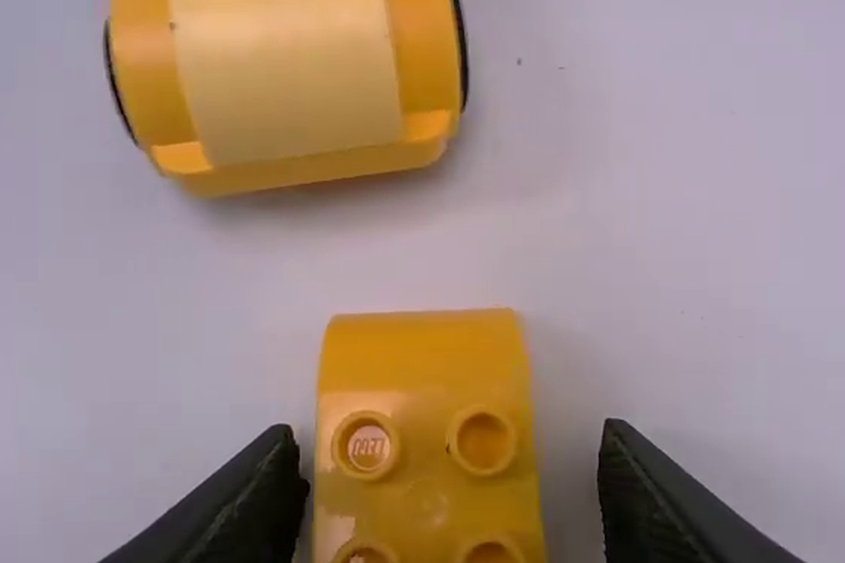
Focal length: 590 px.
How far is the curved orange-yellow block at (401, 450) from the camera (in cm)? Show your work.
Actual span ≈ 3.0 cm
Endpoints: (315, 450), (536, 450)
Span in the image = 536 − 315 = 221 px
Distance from the camera = focal length × actual span / span in the image = 590 × 3.0 / 221 = 8.0 cm
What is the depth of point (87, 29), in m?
0.134
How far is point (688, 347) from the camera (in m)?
0.108
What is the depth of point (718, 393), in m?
0.105
